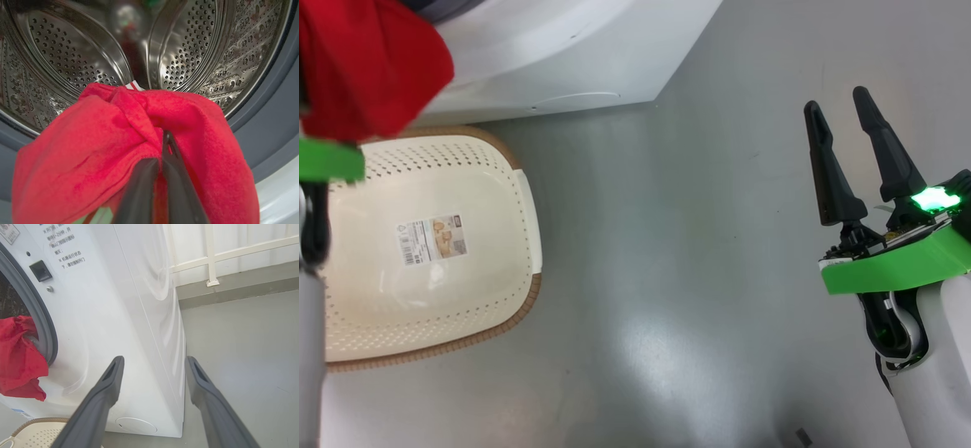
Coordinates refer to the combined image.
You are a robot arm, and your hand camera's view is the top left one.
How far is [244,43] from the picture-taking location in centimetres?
32.0

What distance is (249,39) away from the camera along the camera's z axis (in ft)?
1.013

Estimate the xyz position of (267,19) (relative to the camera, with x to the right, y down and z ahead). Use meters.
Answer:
(0.224, -0.178, 0.260)

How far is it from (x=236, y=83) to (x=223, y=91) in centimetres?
4.1

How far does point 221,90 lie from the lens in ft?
1.200

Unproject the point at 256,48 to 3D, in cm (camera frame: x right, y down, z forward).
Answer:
(22.0, -13.0, 28.9)

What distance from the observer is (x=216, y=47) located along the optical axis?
39.4 cm

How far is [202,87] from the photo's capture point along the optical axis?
1.426 ft

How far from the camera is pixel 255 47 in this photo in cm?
29.3

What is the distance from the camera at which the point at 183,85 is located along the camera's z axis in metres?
0.464

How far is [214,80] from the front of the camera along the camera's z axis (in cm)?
40.3
